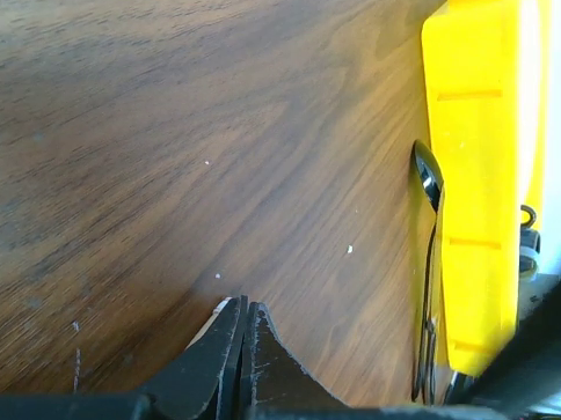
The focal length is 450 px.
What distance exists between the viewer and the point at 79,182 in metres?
0.107

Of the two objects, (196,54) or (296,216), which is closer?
(196,54)

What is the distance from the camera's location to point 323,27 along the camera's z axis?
0.665 feet

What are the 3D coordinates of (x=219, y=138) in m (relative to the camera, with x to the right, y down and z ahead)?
(-0.020, -0.023, 0.148)

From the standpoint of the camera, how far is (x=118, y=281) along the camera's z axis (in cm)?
11.7

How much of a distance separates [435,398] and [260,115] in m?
0.368

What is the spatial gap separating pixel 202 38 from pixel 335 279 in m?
0.133

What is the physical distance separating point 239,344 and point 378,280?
187mm

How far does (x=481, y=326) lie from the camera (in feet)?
1.338

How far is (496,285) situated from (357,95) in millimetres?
234

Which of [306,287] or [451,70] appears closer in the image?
[306,287]

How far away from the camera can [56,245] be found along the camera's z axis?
0.103m

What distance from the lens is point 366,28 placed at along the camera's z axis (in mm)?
240

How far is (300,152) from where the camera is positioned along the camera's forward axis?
0.192 metres

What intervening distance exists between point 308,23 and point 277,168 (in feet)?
0.211

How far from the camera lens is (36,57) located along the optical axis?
97 mm

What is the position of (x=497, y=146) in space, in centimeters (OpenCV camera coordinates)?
(15.1, -4.4, 31.8)

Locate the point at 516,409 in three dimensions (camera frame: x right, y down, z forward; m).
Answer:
(0.068, 0.057, 0.127)

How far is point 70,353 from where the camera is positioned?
0.348 ft

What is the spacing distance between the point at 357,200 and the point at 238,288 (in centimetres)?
10.5

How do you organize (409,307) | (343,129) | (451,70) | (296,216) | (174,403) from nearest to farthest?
(174,403)
(296,216)
(343,129)
(451,70)
(409,307)

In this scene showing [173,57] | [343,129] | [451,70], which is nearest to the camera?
[173,57]

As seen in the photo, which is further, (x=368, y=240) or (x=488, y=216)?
(x=488, y=216)
